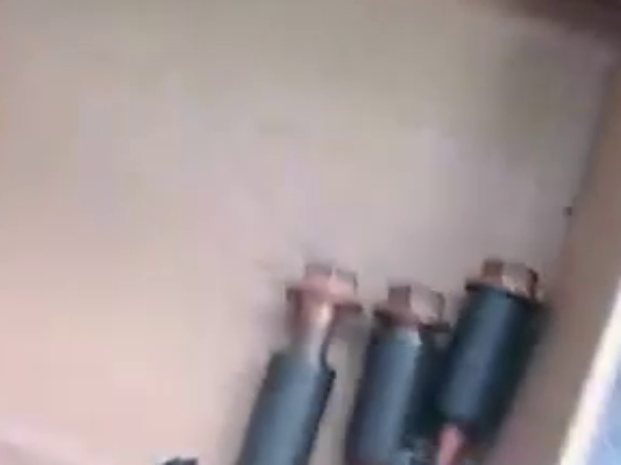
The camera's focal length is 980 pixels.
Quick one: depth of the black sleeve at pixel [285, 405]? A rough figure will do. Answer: approximately 23 centimetres
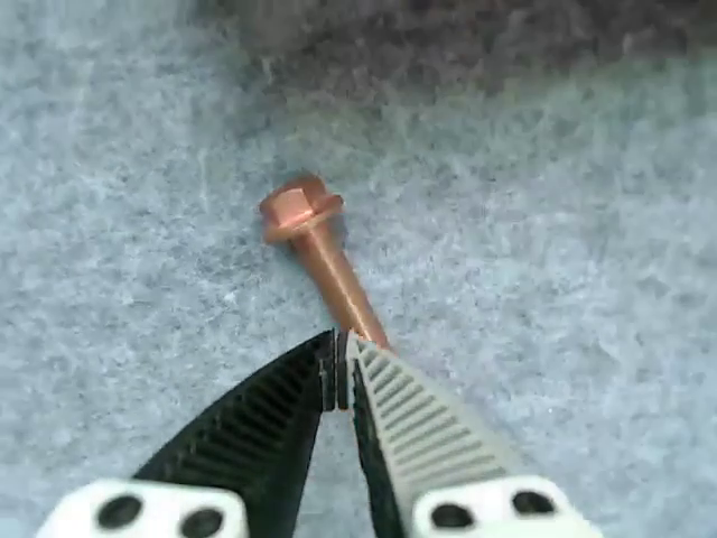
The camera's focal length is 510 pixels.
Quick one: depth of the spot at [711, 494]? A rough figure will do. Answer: approximately 14 centimetres
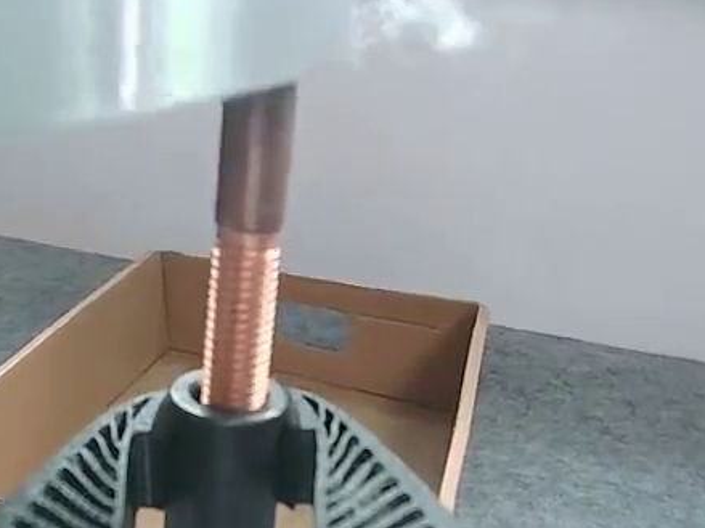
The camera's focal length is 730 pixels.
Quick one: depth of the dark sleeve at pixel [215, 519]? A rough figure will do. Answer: approximately 11 centimetres
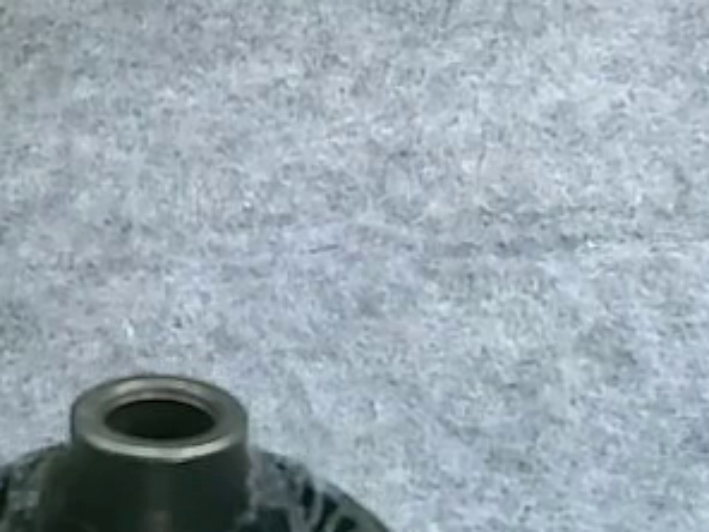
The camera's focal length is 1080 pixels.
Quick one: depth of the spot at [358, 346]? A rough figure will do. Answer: approximately 18 centimetres
